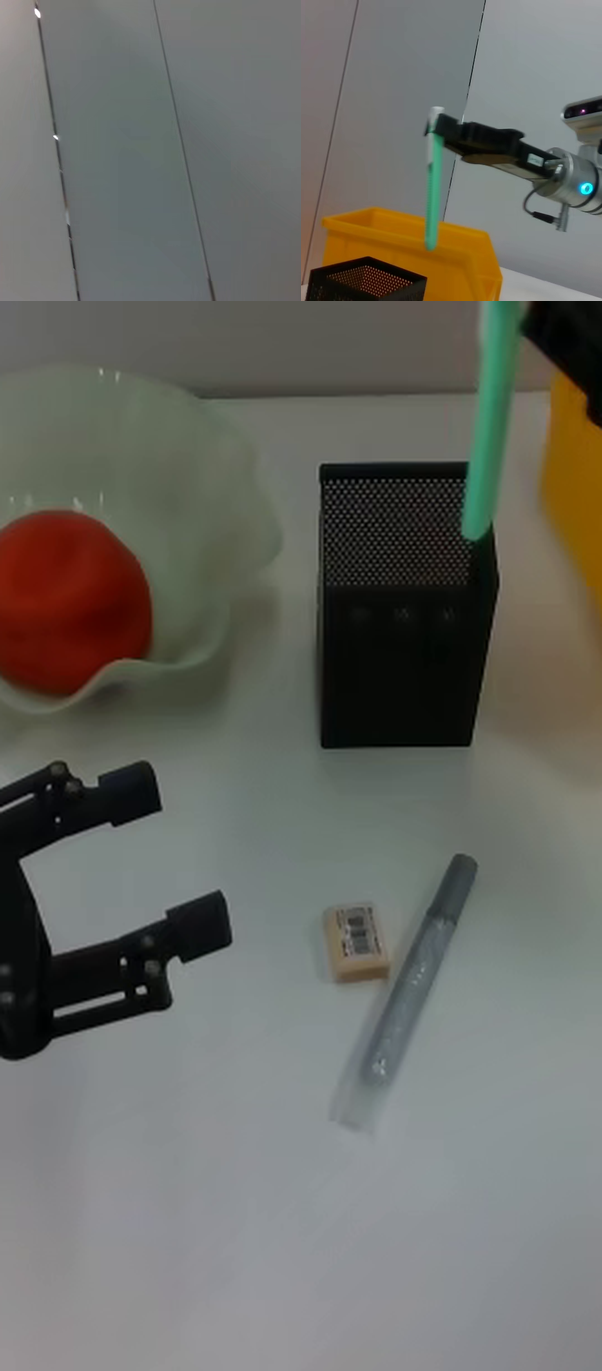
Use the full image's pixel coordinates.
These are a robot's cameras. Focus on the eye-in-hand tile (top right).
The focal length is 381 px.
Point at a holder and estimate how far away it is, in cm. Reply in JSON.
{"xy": [365, 282], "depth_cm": 37.9}
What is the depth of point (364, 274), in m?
0.380
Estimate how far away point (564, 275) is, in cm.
88.0
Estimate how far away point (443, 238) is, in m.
0.565
